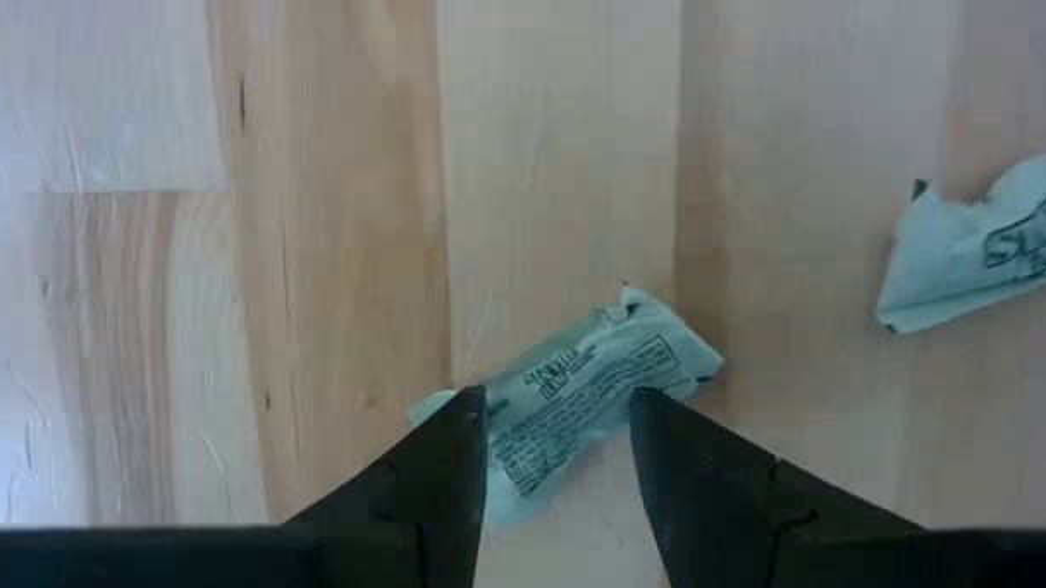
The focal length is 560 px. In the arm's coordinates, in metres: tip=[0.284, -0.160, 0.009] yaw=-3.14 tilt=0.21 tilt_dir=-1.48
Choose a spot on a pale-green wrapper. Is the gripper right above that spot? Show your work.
Pale-green wrapper: pixel (578, 404)
Where the gripper would land: (562, 412)
Error right in the image ≈ 0.003 m
Error up in the image ≈ 0.002 m
Image right, in the arm's axes = (cos(yaw), sin(yaw)) = (cos(-3.14), sin(-3.14)) = (-1.000, -0.002)
Image up, in the arm's axes = (-sin(yaw), cos(yaw)) = (0.002, -1.000)
Move = error right · image right + error up · image up = 0.003 · (-1.000, -0.002) + 0.002 · (0.002, -1.000) = (-0.003, -0.002) m
Target = tip + move = (0.284, -0.160) + (-0.003, -0.002) = (0.281, -0.162) m
Length of the move = √((-0.003)² + (-0.002)²) = 0.004 m
Lined up (within 0.02 m)? 0.004 < 0.02, so yes
